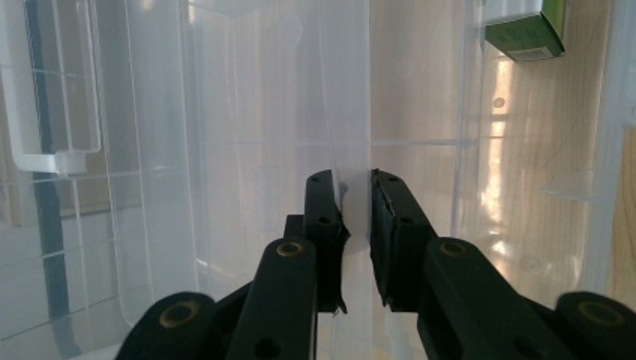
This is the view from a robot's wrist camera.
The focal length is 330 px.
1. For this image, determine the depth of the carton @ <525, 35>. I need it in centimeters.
Seen from the camera, the carton @ <525, 35> lies at a depth of 15.5 centimeters.
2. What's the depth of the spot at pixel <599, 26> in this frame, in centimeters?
The image puts the spot at pixel <599, 26> at a depth of 18.7 centimeters.
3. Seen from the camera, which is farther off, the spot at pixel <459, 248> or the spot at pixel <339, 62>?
Of the spot at pixel <459, 248> and the spot at pixel <339, 62>, the one with the larger depth is the spot at pixel <339, 62>.
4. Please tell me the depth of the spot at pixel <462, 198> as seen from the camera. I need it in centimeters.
From the lens, the spot at pixel <462, 198> is about 25.5 centimeters away.
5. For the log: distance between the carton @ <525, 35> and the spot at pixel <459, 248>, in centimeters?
A string stretched from the carton @ <525, 35> to the spot at pixel <459, 248> would measure 13.5 centimeters.
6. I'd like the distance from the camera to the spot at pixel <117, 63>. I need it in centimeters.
From the viewpoint of this photo, the spot at pixel <117, 63> is 27.7 centimeters away.
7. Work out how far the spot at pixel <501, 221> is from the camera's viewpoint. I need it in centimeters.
From the viewpoint of this photo, the spot at pixel <501, 221> is 23.3 centimeters away.
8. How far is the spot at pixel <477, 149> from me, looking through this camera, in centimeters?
Measured from the camera, the spot at pixel <477, 149> is 23.4 centimeters away.
